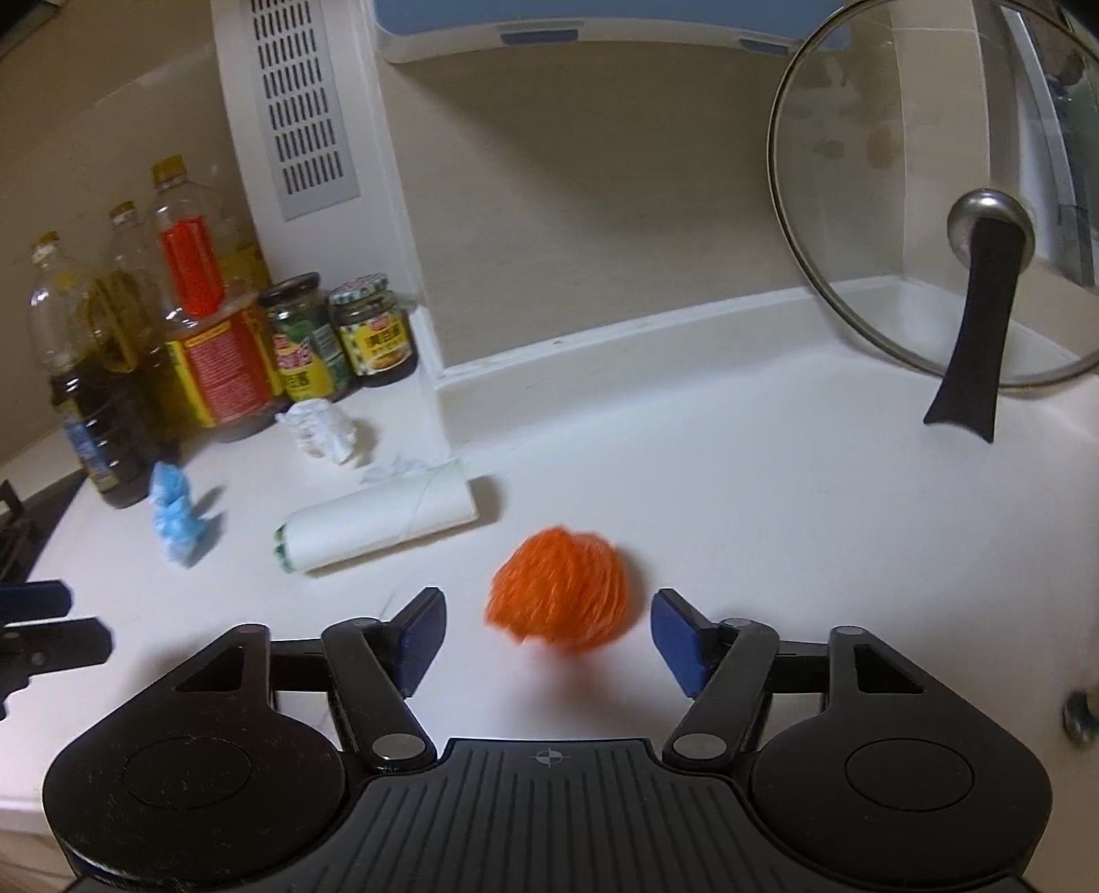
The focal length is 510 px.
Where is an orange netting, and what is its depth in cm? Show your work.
Pixel: (558, 590)
Edges: (495, 574), (627, 601)
Size in the image = √((627 - 495)² + (601 - 574)²) = 135 px
Physical size ≈ 5.5 cm
Distance = focal length × physical size / size in the image = 510 × 5.5 / 135 = 20.8 cm
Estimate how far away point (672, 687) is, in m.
0.189
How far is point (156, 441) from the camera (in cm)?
39.8
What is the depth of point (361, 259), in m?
0.471
